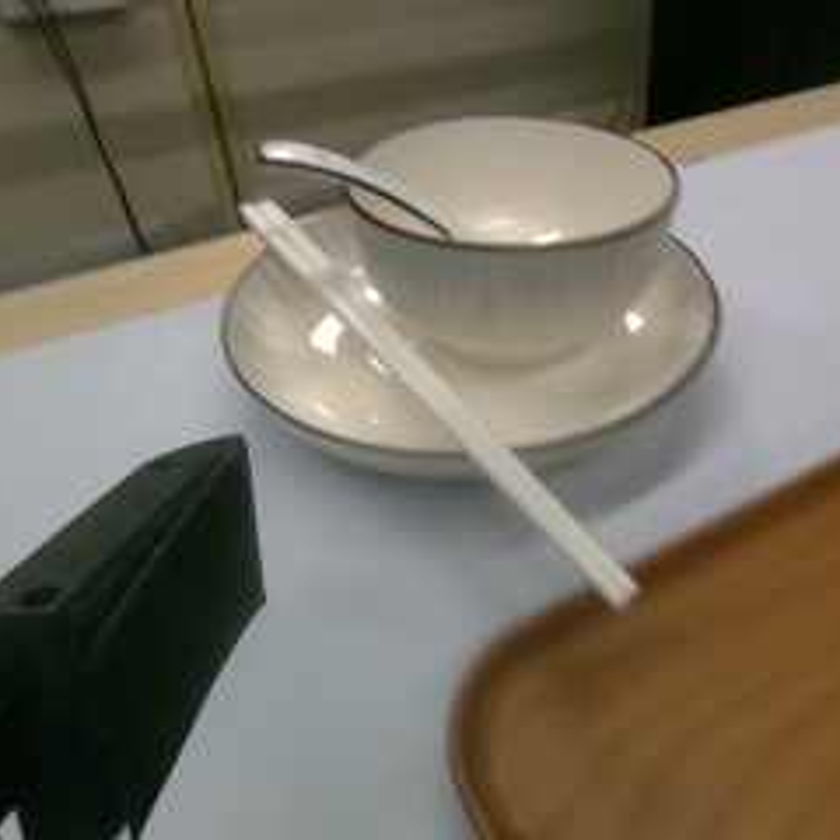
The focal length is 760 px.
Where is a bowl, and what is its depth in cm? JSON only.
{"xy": [561, 190], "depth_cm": 30.7}
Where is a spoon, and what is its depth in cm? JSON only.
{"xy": [278, 152], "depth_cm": 24.7}
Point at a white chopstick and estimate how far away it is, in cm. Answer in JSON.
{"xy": [558, 530], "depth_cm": 19.0}
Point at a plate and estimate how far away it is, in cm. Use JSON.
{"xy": [558, 407], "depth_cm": 27.2}
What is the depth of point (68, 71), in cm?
124.9
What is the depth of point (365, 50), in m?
1.439
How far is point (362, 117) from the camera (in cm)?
150.5
